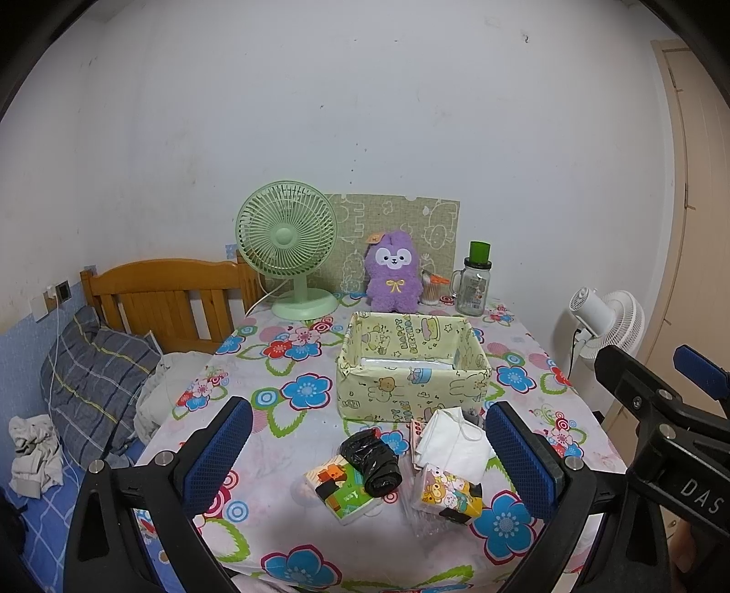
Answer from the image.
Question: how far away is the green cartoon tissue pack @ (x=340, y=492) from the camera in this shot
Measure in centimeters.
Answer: 25.1 cm.

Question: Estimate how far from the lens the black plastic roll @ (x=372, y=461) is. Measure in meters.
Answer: 0.269 m.

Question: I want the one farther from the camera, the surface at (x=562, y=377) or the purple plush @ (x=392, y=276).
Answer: The purple plush @ (x=392, y=276).

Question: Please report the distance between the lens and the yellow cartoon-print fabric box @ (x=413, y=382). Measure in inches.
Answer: 13.1 in.

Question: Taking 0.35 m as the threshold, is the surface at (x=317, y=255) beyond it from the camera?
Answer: Yes.

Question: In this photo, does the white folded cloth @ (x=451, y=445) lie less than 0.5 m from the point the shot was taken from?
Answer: Yes.

